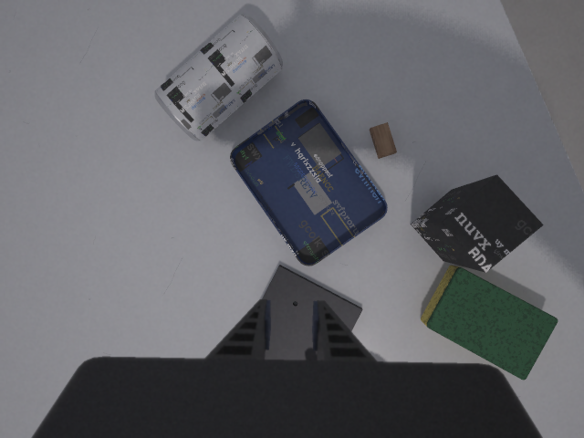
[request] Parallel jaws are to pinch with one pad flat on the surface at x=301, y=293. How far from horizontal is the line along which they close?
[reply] 90°
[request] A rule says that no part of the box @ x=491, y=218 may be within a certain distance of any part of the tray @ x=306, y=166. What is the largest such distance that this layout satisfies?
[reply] 29 mm
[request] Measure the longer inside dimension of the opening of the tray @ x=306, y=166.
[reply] 147 mm
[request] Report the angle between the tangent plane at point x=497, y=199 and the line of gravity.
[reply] 90°
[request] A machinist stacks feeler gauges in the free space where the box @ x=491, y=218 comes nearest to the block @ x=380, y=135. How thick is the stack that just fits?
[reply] 67 mm
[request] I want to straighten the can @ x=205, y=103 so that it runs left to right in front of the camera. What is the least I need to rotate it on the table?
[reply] 40°
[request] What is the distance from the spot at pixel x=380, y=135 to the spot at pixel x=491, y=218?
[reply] 153 mm
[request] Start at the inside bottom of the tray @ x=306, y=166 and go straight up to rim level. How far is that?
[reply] 16 mm
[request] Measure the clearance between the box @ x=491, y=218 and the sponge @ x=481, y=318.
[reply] 7 mm
